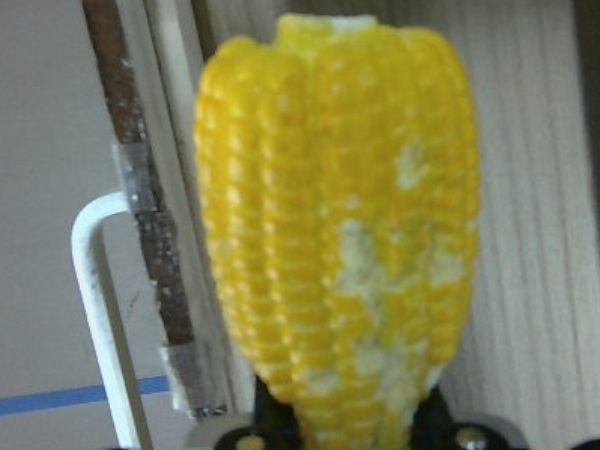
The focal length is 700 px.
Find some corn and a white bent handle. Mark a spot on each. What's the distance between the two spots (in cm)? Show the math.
Corn: at (336, 145), depth ≈ 10.6 cm
White bent handle: at (92, 270), depth ≈ 23.8 cm
Gap in the image plane ≈ 8.6 cm
Depth gap = 23.8 − 10.6 = 13.2 cm
Distance = √(gap in the image plane² + depth gap²) = √(8.6² + 13.2²) = 15.8 cm
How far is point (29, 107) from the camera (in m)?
0.378
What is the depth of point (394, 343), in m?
0.117
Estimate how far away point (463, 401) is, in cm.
27.7
